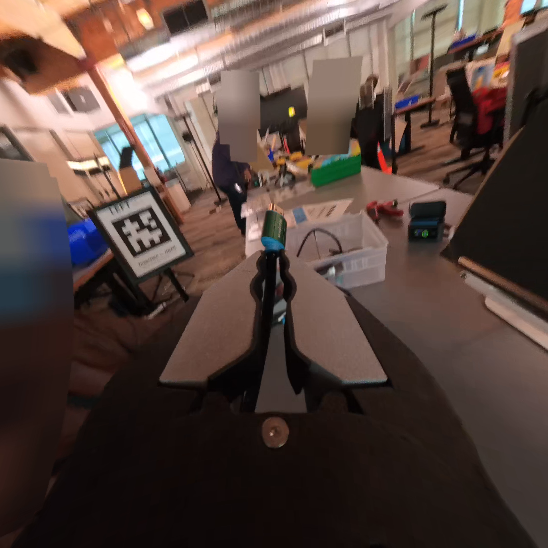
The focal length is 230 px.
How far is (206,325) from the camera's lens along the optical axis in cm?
8.1

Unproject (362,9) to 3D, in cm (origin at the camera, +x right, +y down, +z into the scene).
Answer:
(187.8, -559.9, 487.3)

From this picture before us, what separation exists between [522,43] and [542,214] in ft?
2.272

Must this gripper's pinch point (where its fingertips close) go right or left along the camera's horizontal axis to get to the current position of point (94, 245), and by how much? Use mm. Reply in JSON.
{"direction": "left", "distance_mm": 1336}

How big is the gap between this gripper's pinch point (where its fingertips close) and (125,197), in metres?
0.933

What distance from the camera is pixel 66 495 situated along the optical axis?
1.73 inches

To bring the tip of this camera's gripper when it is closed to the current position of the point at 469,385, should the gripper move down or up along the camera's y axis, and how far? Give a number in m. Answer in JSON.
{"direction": "down", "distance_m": 0.167}

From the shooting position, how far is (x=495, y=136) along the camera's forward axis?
2.001 m

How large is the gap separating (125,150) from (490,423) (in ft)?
8.648

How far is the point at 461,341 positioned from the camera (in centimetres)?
36.8

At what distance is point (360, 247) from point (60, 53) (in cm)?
586.7

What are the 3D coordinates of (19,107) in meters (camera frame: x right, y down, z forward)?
(-4.190, -2.738, 3.786)

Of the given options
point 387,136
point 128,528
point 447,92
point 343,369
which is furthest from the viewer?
point 447,92

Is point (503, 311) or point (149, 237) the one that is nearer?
point (503, 311)

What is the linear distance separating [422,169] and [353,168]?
260.7 cm

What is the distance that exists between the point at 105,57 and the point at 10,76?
150.0 centimetres

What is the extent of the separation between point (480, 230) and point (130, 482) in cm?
46.6

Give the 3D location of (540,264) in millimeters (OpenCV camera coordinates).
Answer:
(319, -12, 275)

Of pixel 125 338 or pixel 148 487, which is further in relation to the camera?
pixel 125 338

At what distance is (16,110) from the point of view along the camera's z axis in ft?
12.283

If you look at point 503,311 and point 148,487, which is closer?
point 148,487

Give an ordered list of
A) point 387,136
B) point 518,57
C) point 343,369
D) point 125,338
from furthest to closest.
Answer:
point 387,136, point 518,57, point 125,338, point 343,369

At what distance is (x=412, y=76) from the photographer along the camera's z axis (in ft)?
13.332

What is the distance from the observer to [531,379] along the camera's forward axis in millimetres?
299

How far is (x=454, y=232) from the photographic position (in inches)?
15.18

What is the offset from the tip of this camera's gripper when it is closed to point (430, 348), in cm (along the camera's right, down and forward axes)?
(25.6, 13.5, 22.3)

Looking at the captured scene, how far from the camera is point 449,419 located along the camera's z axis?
0.184ft
